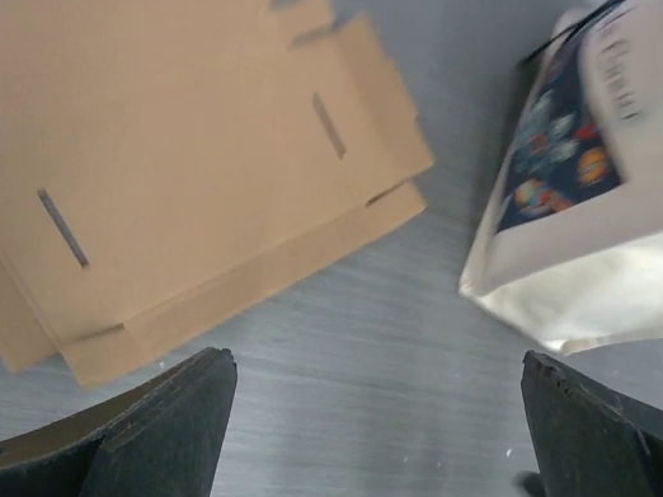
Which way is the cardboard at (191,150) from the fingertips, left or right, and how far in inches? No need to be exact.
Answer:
Left: 5 inches.
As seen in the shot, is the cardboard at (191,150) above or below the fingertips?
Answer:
Above.
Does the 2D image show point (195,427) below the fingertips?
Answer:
Yes.
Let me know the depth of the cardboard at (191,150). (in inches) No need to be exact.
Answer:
Roughly 13 inches.
